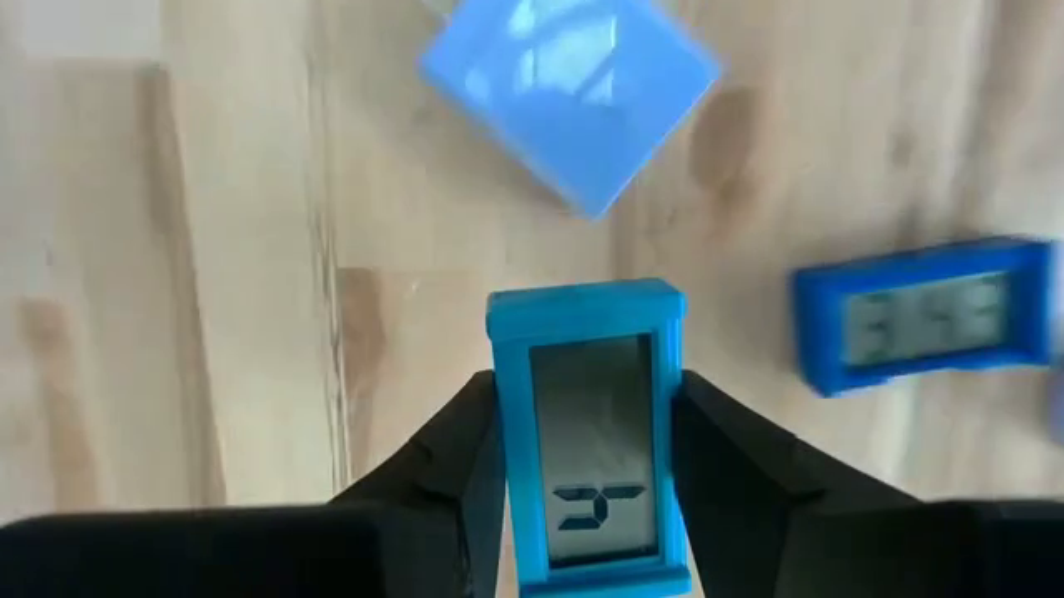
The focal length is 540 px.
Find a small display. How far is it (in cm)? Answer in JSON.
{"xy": [586, 414], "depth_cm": 9.8}
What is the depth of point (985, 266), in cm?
14.3
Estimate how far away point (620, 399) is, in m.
0.10
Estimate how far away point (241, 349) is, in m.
0.17
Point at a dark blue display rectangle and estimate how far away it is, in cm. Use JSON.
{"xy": [923, 324], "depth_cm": 14.8}
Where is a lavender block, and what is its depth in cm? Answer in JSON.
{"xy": [571, 92], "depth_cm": 12.3}
